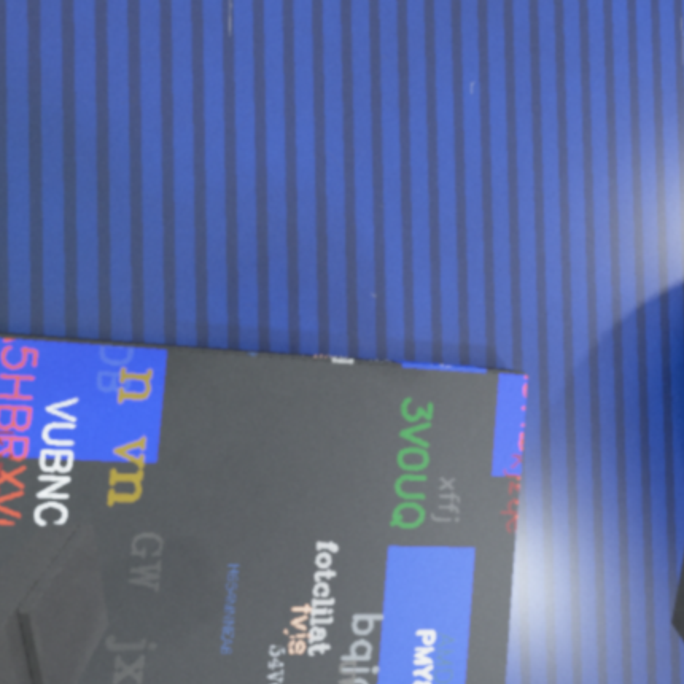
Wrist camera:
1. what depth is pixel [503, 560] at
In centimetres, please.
~16.9 cm.
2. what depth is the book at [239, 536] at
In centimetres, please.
~15.8 cm.
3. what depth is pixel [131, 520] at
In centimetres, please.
~15.5 cm.
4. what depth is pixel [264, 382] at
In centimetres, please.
~15.8 cm.
